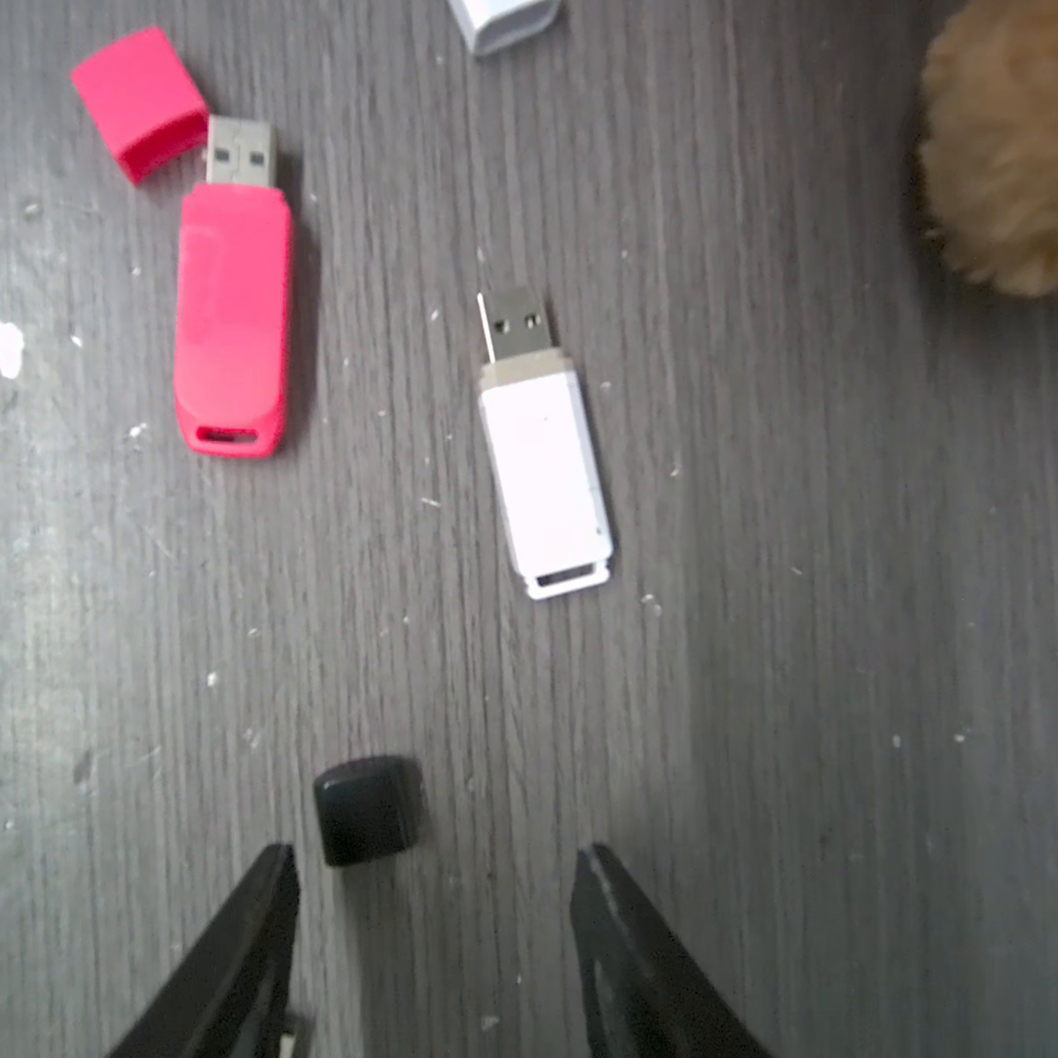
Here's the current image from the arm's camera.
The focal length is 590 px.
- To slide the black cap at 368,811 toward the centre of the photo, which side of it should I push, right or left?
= left
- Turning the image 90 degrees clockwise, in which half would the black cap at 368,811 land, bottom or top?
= top
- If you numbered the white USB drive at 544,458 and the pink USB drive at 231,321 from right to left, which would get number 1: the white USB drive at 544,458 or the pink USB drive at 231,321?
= the white USB drive
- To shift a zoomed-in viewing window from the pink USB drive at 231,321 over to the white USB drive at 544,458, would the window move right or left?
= right
